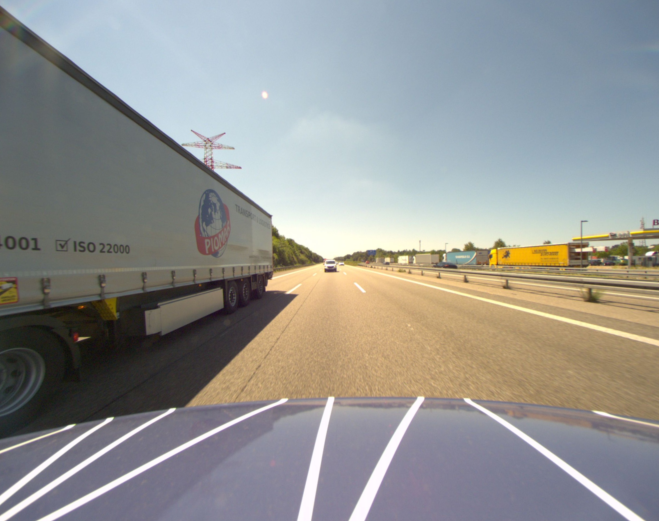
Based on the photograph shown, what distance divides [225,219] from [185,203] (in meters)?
2.24

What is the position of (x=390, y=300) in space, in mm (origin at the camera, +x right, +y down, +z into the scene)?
(2442, 1594, 10606)

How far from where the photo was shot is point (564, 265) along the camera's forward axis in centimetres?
3409

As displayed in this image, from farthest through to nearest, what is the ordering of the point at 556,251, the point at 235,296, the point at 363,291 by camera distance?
the point at 556,251
the point at 363,291
the point at 235,296

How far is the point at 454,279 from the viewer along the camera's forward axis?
19810 mm

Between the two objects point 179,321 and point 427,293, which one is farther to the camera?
point 427,293

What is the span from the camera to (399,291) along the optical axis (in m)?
13.2

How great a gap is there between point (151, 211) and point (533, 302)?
1119 cm

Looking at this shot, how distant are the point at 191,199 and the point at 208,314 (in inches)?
108

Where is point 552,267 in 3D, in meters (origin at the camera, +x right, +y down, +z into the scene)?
(26.88, 0.86, 31.76)

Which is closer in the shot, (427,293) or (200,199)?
(200,199)

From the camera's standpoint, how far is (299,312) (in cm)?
869

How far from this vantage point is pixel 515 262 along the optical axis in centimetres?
4223

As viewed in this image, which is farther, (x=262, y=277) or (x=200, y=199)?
(x=262, y=277)

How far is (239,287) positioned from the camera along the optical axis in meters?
9.14

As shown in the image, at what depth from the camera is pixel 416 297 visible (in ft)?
36.2

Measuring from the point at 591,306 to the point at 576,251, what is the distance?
36023 millimetres

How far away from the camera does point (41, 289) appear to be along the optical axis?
277 centimetres

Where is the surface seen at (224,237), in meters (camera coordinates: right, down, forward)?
(-3.05, -0.65, 7.70)

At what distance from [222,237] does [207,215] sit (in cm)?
109

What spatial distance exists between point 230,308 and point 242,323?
95 cm

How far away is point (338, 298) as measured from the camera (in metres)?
11.5

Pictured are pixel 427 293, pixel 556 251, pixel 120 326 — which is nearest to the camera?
pixel 120 326
